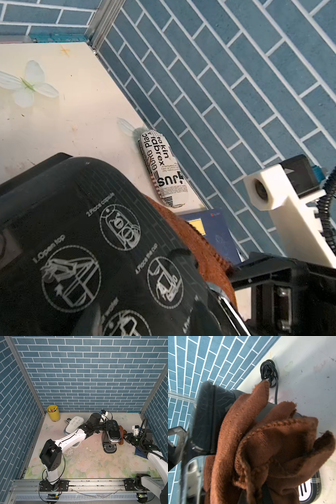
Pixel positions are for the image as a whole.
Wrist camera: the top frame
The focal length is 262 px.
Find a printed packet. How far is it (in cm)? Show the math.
Location: (164, 169)
Edges: (146, 130), (181, 206)
Apparent size = √((181 − 146)² + (206 − 130)²) = 84 px
Physical size ≈ 15.6 cm
Distance = focal length × physical size ÷ apparent size = 262 × 15.6 ÷ 84 = 48.7 cm
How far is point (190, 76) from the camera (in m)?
0.559
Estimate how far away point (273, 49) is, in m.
0.461
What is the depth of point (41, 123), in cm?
42.5
